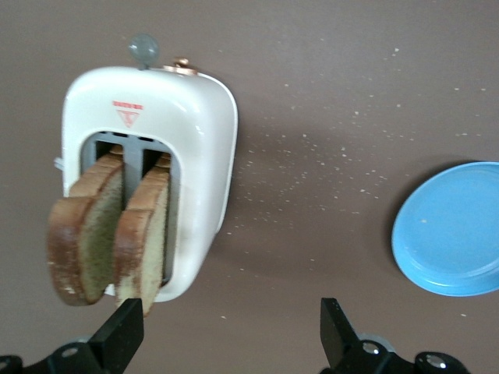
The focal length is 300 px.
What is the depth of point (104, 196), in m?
0.231
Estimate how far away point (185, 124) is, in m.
0.237
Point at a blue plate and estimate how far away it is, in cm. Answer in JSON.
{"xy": [446, 229], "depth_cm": 41.5}
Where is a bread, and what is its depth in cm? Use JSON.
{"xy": [83, 218], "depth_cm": 20.2}
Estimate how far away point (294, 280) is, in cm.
46.8
